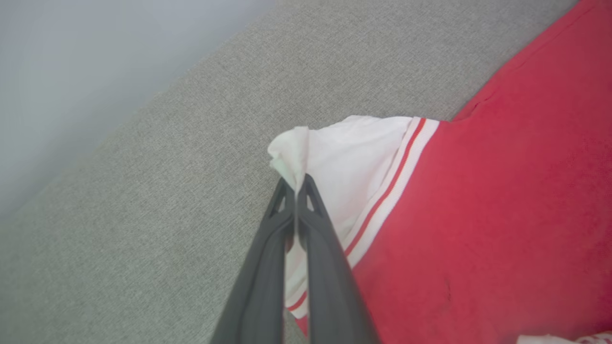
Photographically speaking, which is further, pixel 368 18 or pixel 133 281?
pixel 368 18

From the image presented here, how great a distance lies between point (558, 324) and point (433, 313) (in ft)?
0.30

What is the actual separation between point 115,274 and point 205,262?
0.242ft

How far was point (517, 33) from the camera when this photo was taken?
0.22 m

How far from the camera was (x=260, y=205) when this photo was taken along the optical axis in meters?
0.18

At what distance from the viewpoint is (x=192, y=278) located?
0.550 ft

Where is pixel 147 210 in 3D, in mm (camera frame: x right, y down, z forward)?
(-129, 39, 188)

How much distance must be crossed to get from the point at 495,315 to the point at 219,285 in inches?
7.51

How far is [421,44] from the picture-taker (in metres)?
0.22

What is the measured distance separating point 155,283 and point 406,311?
0.587 ft

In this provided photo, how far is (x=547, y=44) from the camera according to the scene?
0.689ft

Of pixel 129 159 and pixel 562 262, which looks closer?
pixel 562 262

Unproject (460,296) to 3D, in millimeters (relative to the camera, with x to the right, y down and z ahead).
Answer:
(105, 90, 154)

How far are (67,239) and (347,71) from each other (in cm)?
28.5

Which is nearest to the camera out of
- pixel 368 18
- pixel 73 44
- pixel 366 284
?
pixel 366 284

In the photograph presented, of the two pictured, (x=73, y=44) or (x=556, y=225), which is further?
(x=73, y=44)

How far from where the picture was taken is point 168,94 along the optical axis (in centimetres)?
23.0

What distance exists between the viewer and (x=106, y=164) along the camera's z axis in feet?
0.69

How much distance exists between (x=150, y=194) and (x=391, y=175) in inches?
7.74

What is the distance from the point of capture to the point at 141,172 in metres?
0.20

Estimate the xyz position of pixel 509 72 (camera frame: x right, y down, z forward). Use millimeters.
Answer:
(184, -82, 203)

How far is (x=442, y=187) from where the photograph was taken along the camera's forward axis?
0.17m

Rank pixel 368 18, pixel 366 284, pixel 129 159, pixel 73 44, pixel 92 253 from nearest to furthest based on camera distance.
pixel 366 284
pixel 92 253
pixel 129 159
pixel 368 18
pixel 73 44
